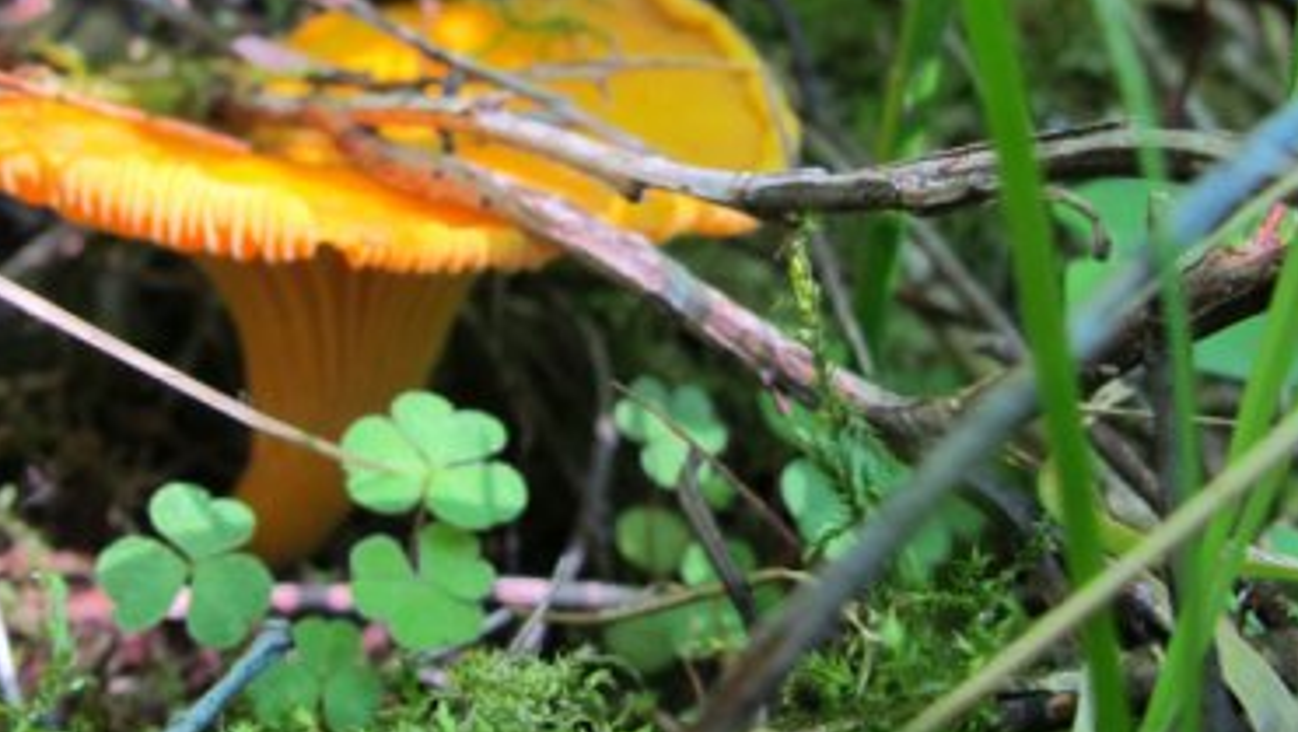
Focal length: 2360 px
- Checking: how far is the mushroom stem base near column 323, row 373 from my camera right now?
- It's about 0.225 m away.
- what is distance of the clover leaf near column 432, row 464 to the camera
- Maybe 0.191 m.
- How far is the three-leaf clover near column 190, row 569 from me, looking through this camera?
- I'd say 0.186 m.
